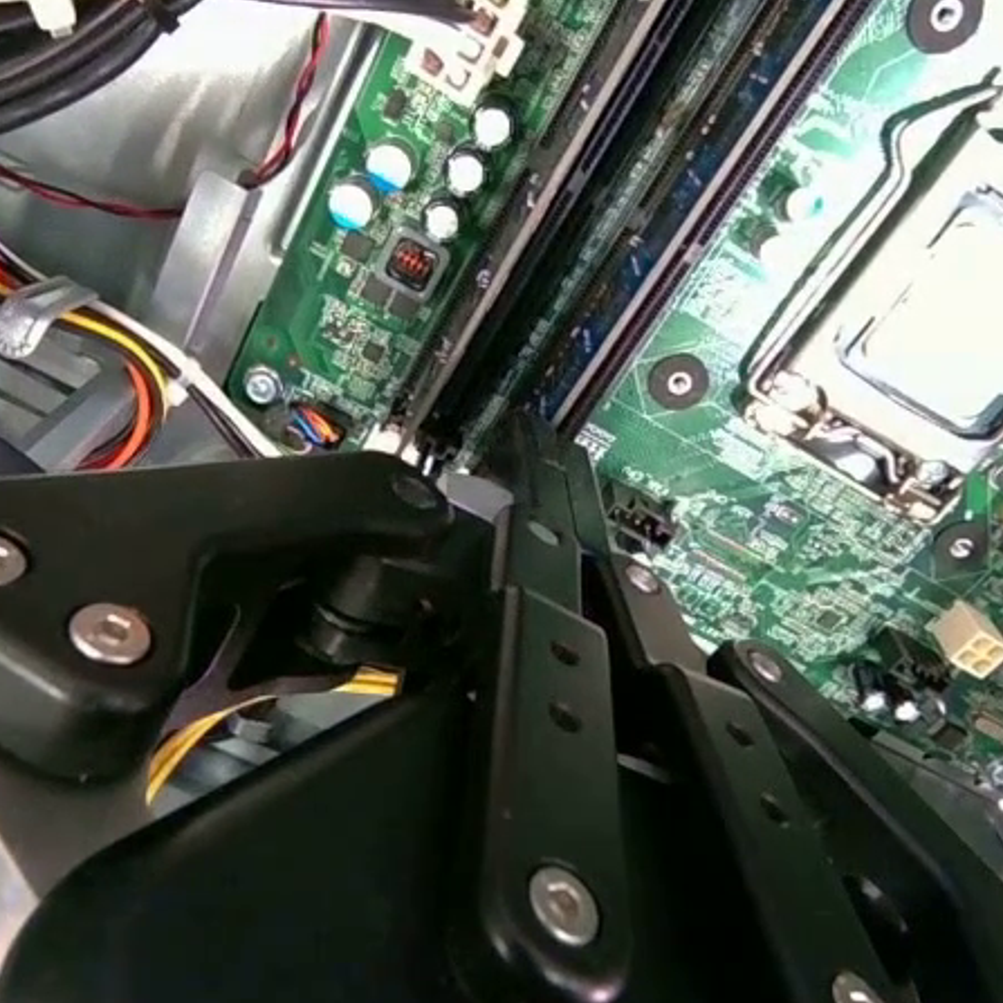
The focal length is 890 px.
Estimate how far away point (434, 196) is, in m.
0.157
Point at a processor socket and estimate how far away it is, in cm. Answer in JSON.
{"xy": [983, 268], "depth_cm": 16.0}
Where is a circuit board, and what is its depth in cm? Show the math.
Position in the image: (342, 330)
Endpoints: (332, 158), (486, 237)
Span in pixels = sqrt((486 - 332)**2 + (237 - 158)**2) = 173 px
Real span ~ 3.2 cm
Depth = focal length * real span / span in pixels = 890 * 3.2 / 173 = 16.5 cm
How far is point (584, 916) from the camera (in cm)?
6.4
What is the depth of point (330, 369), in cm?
18.2
